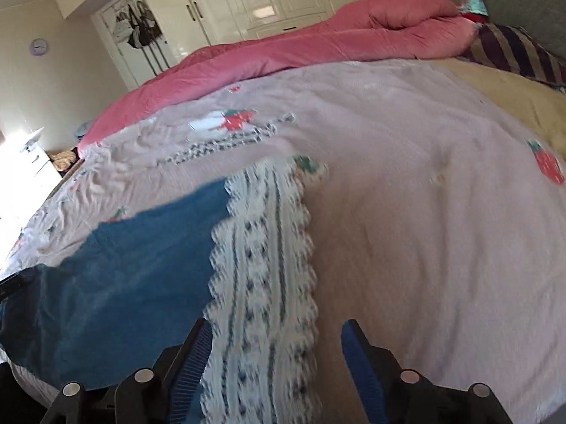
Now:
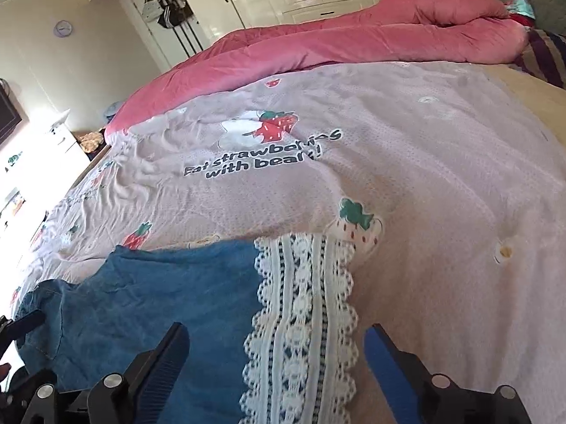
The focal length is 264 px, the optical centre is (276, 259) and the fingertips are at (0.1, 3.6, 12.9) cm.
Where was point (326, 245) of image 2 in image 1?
[279, 162]
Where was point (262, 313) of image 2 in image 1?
[221, 228]
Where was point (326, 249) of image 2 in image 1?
[280, 165]
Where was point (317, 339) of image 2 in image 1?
[274, 237]
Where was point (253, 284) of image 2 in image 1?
[219, 211]
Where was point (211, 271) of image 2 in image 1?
[183, 212]
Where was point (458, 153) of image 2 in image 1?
[396, 117]
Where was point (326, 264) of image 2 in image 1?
[280, 175]
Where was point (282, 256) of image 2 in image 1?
[247, 176]
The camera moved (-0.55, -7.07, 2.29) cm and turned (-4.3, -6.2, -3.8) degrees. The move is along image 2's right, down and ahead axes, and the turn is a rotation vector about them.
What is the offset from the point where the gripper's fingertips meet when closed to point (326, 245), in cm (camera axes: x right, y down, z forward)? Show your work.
In image 1: (279, 162)
Lens distortion: small
Without the rotation = (279, 162) rotated by (4.3, 6.2, 3.8) degrees = (316, 139)
Parallax in y = 139 - 245 = -106 px
Pixels from centre = 139 - 259 = -120 px
Depth = (focal length * move down - pixels from centre * move ahead) / parallax = (264 * (-7.07) - (-120) * 2.29) / (-106) = (-1866.48 - (-274.8)) / (-106) = -1591.68 / (-106) = 15.0 cm
Right of the camera = (x - centre x) * depth / focal length = (326 - 276) * 15.0 / 264 = 2.8 cm
Down from the camera = (y - centre y) * depth / focal length = (245 - 259) * 15.0 / 264 = -0.8 cm
Offset = (right, down, depth) - fingertips = (2.8, -0.8, 15.0) - (0.1, 3.6, 12.9) = (2.7, -4.4, 2.1) cm
Between the fingers? no
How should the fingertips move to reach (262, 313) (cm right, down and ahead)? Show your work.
In image 1: (221, 228)
Lens distortion: small
Without the rotation = (221, 228) rotated by (4.3, 6.2, 3.8) degrees = (253, 206)
Parallax in y = 206 - 313 = -107 px
Pixels from centre = 206 - 259 = -53 px
Depth = (focal length * move down - pixels from centre * move ahead) / parallax = (264 * (-7.07) - (-53) * 2.29) / (-107) = (-1866.48 - (-121.37)) / (-107) = -1745.11 / (-107) = 16.3 cm
Right of the camera = (x - centre x) * depth / focal length = (262 - 276) * 16.3 / 264 = -0.9 cm
Down from the camera = (y - centre y) * depth / focal length = (313 - 259) * 16.3 / 264 = 3.3 cm
Offset = (right, down, depth) - fingertips = (-0.9, 3.3, 16.3) - (0.1, 3.6, 12.9) = (-1.0, -0.3, 3.4) cm
Between the fingers? no
